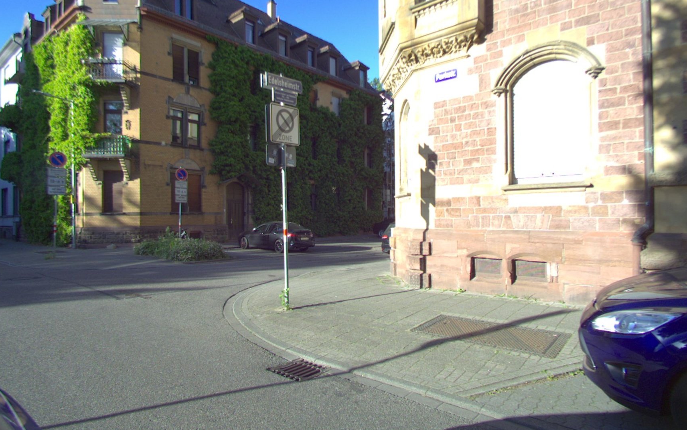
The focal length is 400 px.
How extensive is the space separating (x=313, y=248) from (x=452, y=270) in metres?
12.4

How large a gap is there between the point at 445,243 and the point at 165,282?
6.83m

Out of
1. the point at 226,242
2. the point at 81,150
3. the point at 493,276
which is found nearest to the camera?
the point at 493,276

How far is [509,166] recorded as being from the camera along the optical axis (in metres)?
6.98

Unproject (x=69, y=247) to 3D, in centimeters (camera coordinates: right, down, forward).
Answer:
(-1398, 161, 1998)

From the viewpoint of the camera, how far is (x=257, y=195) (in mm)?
24565

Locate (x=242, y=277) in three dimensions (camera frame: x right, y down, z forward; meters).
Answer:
(-2.84, 1.69, 11.14)

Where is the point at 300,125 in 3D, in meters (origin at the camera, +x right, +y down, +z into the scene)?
(-0.71, -1.43, 6.53)

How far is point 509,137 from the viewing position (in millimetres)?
6963

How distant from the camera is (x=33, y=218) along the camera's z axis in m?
23.3

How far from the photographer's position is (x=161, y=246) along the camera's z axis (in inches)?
654

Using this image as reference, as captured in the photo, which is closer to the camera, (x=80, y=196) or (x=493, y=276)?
(x=493, y=276)

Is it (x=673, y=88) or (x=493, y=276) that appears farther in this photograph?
(x=493, y=276)

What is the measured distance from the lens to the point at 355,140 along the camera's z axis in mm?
31676

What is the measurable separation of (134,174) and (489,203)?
58.7ft

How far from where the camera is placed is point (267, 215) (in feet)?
81.7

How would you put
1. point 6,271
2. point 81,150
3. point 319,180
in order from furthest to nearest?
point 319,180 > point 81,150 > point 6,271

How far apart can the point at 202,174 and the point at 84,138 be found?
5.82 meters

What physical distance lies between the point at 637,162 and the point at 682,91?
98 cm

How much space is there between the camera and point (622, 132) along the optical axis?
594 cm

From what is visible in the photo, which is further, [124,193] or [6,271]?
[124,193]

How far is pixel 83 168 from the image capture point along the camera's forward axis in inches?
756

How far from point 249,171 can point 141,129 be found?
21.0ft
